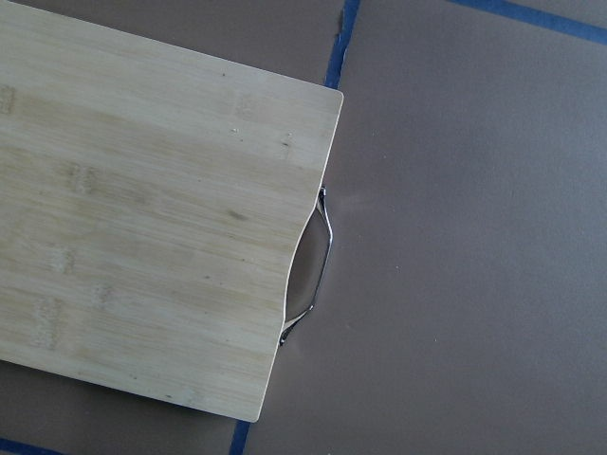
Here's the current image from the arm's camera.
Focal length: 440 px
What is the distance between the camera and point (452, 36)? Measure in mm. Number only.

303

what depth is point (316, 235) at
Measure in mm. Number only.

315

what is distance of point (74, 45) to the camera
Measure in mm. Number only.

290

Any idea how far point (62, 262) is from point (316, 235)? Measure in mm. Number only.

177

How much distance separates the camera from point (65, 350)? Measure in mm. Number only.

308

